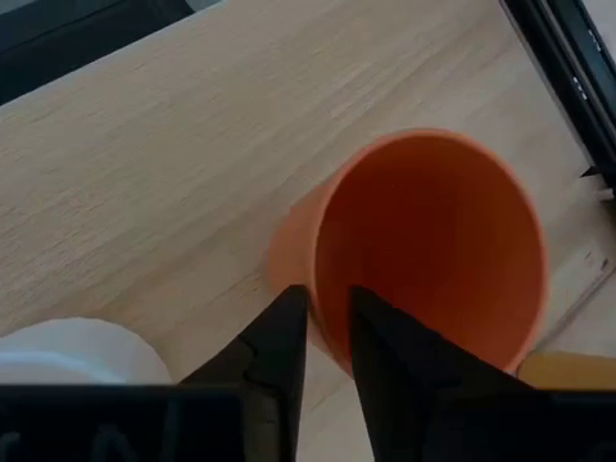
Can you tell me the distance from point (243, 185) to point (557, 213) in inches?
16.05

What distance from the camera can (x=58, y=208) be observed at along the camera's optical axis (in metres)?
0.175

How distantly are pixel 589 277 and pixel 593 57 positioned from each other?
253 millimetres

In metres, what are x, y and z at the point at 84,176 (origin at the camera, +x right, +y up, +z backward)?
(-0.099, 0.024, -0.179)

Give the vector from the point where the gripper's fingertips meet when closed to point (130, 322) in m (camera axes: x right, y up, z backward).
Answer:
(-0.086, -0.021, -0.073)

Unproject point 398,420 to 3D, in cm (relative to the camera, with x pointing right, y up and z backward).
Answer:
(1.5, -3.2, -7.0)

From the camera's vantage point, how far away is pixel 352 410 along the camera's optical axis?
362 millimetres

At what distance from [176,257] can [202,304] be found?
0.083 feet

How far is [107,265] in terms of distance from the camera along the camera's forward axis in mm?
180

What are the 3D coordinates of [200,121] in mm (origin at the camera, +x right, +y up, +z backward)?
(-52, 53, -199)

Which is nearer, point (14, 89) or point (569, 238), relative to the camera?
point (569, 238)

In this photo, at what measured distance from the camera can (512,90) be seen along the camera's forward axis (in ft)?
0.876

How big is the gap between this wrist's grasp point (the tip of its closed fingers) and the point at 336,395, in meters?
0.276

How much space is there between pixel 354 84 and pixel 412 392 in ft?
0.644

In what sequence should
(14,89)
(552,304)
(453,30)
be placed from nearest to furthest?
(453,30), (552,304), (14,89)

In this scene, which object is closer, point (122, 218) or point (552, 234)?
point (122, 218)

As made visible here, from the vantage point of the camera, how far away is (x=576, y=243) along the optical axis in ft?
1.566

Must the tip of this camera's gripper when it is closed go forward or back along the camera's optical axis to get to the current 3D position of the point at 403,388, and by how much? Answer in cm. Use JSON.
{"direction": "back", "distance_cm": 4.3}

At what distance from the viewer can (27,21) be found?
0.602 m

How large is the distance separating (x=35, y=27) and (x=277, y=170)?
62.0 cm

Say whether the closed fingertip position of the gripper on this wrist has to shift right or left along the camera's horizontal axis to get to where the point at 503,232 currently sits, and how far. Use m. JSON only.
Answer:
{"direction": "right", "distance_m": 0.056}

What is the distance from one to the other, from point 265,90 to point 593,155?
458mm

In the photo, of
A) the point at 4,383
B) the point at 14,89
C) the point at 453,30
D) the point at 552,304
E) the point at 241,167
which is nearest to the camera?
the point at 4,383

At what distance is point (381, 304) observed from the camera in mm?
91

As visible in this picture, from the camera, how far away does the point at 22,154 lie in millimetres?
172

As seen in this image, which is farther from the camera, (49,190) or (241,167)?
(241,167)

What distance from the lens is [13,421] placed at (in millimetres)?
33
